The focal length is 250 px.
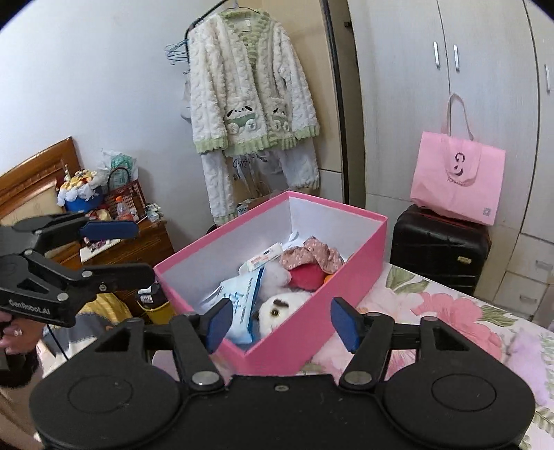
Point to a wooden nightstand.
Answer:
[138,242]

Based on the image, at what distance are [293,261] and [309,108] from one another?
878 millimetres

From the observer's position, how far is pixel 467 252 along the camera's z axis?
66.2cm

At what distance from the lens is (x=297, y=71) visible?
36.47 inches

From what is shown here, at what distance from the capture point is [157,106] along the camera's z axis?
1188 mm

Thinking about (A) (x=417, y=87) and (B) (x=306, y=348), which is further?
(A) (x=417, y=87)

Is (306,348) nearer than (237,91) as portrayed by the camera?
Yes

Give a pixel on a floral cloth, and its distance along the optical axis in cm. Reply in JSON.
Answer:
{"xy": [309, 256], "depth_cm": 38.6}

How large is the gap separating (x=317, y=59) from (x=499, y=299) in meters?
1.367

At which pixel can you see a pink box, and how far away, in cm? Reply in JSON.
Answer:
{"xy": [350, 277], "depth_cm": 30.7}

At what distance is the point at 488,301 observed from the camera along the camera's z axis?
873 millimetres

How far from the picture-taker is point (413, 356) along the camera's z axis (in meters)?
0.280

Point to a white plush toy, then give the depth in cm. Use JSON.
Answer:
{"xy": [282, 306], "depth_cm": 29.6}

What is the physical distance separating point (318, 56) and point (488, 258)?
1.144m

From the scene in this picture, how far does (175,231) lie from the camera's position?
1570 mm

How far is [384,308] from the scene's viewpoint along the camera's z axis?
0.358m

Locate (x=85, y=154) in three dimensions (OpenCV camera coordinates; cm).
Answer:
(-104.2, -48.4, 101.2)

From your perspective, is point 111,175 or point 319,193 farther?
point 319,193

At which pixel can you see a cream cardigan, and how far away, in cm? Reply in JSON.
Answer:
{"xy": [249, 100], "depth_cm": 88.1}

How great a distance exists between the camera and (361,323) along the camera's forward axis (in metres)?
0.103

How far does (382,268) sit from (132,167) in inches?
50.79

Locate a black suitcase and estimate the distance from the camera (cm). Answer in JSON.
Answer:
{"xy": [440, 245], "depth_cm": 72.1}

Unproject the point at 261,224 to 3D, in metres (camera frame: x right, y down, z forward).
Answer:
(-0.035, -0.038, 0.457)
